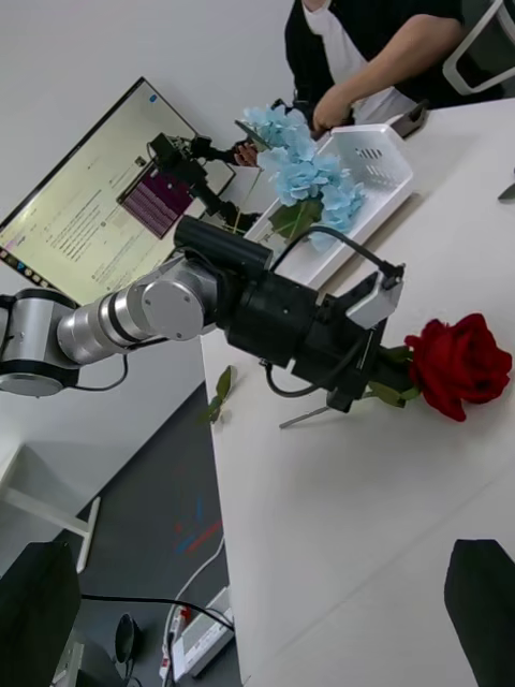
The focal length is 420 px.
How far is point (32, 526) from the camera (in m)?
3.208
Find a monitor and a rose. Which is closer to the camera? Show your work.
Monitor: pixel (97, 204), depth ≈ 198.1 cm
Rose: pixel (458, 365), depth ≈ 35.7 cm
Depths: 35.7 < 198.1
Closer to the camera: rose
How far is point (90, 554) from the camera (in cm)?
268.7
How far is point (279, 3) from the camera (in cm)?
214.5
